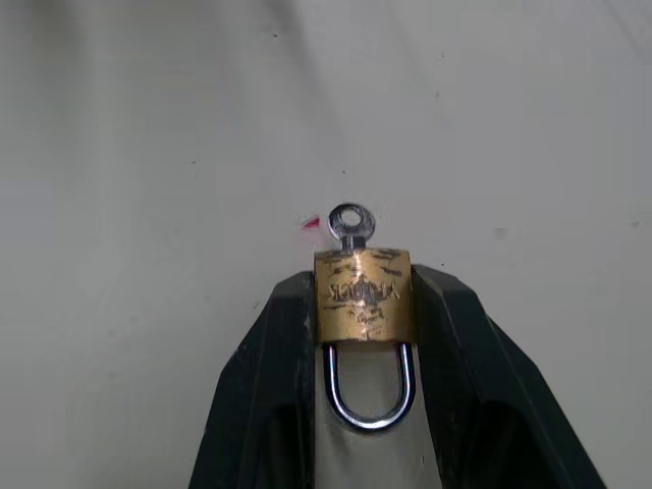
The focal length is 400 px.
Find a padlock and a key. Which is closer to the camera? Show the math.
Padlock: pixel (363, 296), depth ≈ 9.4 cm
Key: pixel (350, 224), depth ≈ 11.4 cm
Comparison: 9.4 < 11.4
Closer to the camera: padlock
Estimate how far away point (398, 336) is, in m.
0.088
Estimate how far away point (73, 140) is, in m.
0.120
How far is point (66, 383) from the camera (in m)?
0.094
